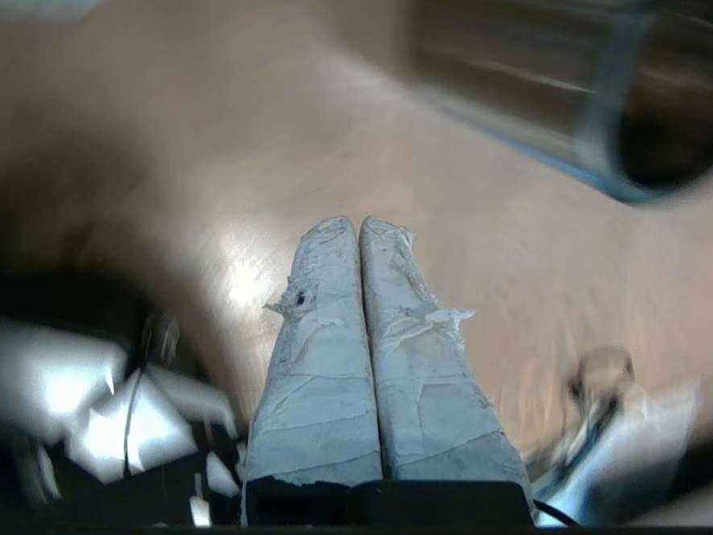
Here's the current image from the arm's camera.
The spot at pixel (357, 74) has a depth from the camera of 632 mm.
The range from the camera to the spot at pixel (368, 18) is 603 mm.
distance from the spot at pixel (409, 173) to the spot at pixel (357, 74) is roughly 157 mm
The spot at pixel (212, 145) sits 610 mm from the camera.
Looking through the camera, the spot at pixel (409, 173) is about 726 mm away.
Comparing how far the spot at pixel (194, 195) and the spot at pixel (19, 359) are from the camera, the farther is the spot at pixel (194, 195).
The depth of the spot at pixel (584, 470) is 1202 mm.
